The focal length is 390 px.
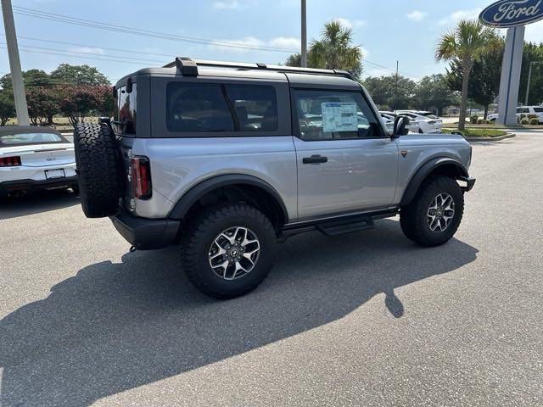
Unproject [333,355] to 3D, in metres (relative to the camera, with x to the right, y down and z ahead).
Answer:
(0.42, 1.02, 2.64)

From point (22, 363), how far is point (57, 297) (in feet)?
3.30

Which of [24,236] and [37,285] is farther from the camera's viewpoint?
[24,236]

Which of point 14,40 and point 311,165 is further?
point 14,40

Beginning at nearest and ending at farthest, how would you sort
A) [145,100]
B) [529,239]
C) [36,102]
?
[145,100]
[529,239]
[36,102]

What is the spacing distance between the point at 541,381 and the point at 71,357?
2958 mm

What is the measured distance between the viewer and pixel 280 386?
235cm

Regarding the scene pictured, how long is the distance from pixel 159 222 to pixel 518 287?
3.21 metres

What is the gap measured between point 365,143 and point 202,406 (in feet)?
9.35

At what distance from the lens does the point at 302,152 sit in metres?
3.61

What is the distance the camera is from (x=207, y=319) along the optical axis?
312 centimetres

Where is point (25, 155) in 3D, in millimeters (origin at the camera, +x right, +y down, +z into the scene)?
(-3993, -779, 6418)

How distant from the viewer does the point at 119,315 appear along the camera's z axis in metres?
3.20

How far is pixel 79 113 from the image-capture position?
40.5 meters

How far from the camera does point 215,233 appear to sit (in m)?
3.26

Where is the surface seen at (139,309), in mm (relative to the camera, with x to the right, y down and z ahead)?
(-1101, 888, 3293)

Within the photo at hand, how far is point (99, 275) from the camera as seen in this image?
156 inches

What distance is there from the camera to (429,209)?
452 cm

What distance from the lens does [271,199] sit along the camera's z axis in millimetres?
3609

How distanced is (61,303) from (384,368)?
2695 millimetres

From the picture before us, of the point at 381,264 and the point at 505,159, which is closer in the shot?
the point at 381,264

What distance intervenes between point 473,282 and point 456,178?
163 cm

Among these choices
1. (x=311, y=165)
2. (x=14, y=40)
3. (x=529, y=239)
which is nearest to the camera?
(x=311, y=165)
